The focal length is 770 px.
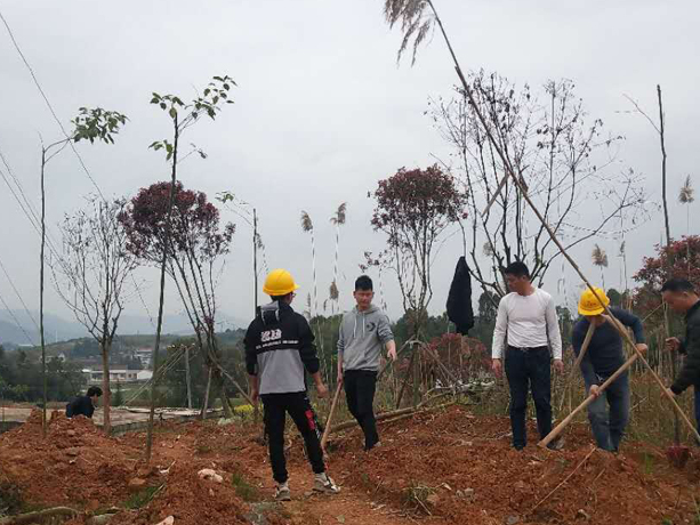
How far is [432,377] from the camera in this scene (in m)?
10.4

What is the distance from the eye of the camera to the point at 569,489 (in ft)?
16.9

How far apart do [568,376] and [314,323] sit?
5.29m

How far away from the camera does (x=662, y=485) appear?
546 centimetres

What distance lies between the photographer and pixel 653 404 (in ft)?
24.9

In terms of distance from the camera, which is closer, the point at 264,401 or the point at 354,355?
the point at 264,401

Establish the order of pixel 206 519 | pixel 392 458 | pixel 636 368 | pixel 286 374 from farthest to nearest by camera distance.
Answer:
pixel 636 368 → pixel 392 458 → pixel 286 374 → pixel 206 519

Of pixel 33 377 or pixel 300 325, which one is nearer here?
pixel 300 325

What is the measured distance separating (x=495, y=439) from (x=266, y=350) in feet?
9.44

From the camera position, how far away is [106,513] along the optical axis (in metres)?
4.91

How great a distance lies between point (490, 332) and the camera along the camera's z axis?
15.4 m

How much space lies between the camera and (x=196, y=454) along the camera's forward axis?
26.3 feet

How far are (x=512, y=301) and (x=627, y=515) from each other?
2.21m

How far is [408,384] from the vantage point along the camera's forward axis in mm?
10383

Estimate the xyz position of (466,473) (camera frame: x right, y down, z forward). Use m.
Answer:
(0.90, 1.64, 5.91)

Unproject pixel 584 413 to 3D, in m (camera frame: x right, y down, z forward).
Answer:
(2.38, 1.56, 7.94)

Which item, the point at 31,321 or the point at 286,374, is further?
the point at 31,321

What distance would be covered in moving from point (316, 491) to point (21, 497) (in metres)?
2.30

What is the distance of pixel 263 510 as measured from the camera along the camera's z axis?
502 centimetres

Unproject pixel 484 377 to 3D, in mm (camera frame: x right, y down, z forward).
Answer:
(1764, 1531, 10205)

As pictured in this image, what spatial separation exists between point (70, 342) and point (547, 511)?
29.7 metres

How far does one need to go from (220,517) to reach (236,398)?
11649 mm

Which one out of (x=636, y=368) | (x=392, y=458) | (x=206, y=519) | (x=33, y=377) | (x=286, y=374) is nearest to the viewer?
(x=206, y=519)
